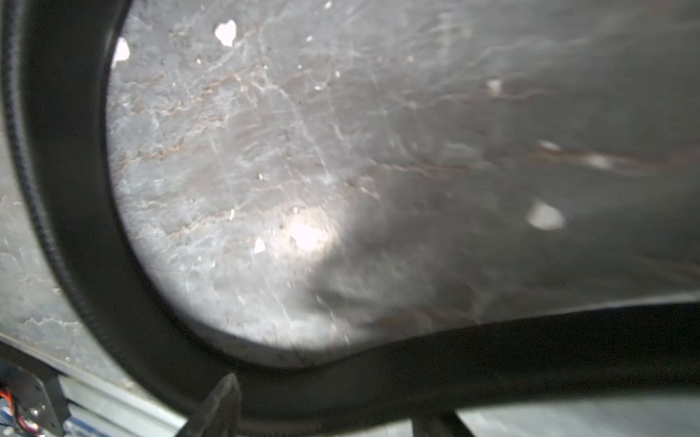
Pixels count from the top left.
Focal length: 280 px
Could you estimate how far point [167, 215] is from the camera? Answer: About 12.5 cm.
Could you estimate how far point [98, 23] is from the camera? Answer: About 10.1 cm.
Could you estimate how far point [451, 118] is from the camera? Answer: About 8.4 cm.
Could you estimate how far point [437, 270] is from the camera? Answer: About 9.8 cm.
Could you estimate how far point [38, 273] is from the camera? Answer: About 17.4 cm.
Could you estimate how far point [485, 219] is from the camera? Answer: About 8.9 cm.
